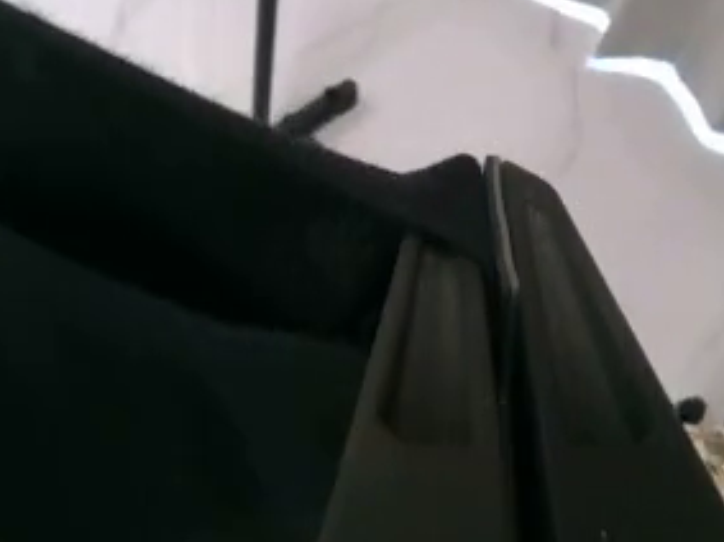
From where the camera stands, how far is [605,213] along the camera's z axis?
1.333m

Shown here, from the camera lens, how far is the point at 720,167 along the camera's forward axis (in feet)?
4.563

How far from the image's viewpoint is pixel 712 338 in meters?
1.255

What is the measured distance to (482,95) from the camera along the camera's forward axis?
4.597 feet

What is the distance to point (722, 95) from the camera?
50.14 inches

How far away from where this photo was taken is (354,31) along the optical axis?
1.423m

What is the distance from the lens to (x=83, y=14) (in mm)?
1353

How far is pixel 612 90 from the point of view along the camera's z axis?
144.1 centimetres
